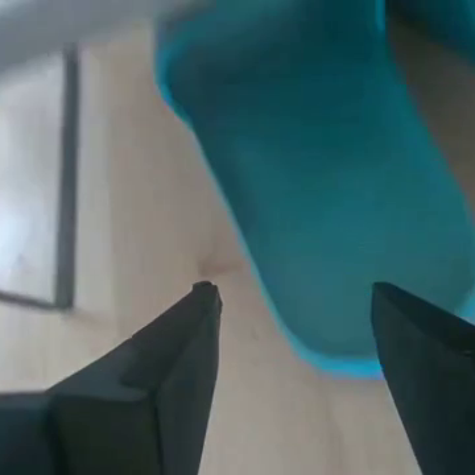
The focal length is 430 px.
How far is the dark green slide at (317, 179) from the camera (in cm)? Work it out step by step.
Physical size ≈ 9.7 cm
Edge pixels: (232, 215), (428, 133)
Apparent size = √((428 - 232)² + (215 - 133)²) = 212 px
Distance from the camera = focal length × physical size / apparent size = 430 × 9.7 / 212 = 19.7 cm
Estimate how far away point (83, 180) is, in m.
0.26
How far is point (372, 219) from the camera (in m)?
0.18
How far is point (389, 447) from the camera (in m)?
0.16
